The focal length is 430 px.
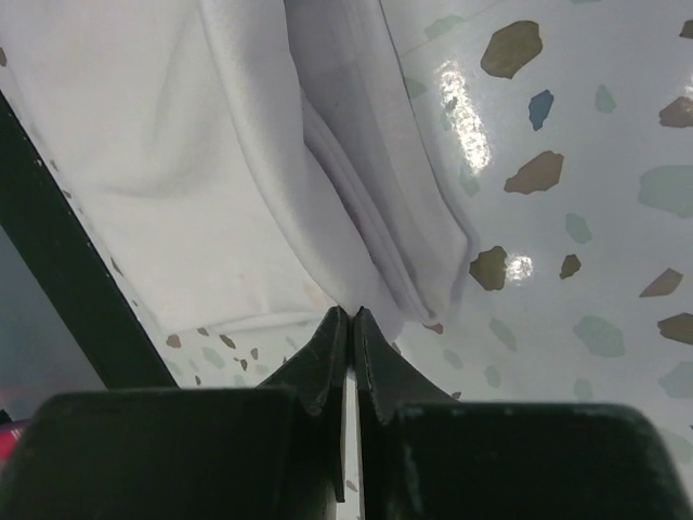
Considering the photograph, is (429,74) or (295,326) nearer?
(429,74)

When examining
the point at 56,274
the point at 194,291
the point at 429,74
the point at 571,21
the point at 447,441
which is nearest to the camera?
the point at 447,441

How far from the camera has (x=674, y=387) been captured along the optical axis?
152 millimetres

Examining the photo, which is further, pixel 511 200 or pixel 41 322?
pixel 41 322

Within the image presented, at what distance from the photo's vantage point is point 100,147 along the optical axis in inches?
7.57

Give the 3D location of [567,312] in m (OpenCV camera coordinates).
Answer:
(0.080, 0.017, 0.159)

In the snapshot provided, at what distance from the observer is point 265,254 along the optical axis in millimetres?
203

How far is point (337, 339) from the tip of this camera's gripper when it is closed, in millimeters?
39

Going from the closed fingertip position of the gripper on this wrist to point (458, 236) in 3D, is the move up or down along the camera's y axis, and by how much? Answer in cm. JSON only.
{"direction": "up", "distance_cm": 3.0}

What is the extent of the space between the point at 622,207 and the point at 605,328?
4.6cm

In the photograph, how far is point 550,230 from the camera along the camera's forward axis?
150mm

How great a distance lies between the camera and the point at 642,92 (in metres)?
0.121

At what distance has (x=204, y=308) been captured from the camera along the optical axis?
23.2cm

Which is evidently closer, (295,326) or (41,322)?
(295,326)

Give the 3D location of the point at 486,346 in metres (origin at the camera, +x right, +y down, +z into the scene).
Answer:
(0.057, 0.034, 0.183)

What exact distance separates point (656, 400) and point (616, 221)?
72 mm

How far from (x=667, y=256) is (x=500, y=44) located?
3.38 inches

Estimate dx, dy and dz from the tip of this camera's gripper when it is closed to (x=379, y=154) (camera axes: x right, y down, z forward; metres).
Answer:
(0.011, -0.062, 0.020)

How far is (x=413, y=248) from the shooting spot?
0.587 feet

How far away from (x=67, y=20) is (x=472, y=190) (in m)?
0.177

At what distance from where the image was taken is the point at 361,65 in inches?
6.20

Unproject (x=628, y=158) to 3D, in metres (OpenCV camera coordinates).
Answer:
(0.084, -0.033, 0.129)

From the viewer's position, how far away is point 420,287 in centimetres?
18.4

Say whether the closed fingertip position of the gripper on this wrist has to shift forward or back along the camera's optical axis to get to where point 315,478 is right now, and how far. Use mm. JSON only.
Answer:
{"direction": "back", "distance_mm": 93}

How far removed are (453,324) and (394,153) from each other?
0.254 feet

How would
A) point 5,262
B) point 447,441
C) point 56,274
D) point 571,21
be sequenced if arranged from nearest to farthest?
point 447,441 → point 571,21 → point 56,274 → point 5,262

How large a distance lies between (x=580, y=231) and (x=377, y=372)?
0.098m
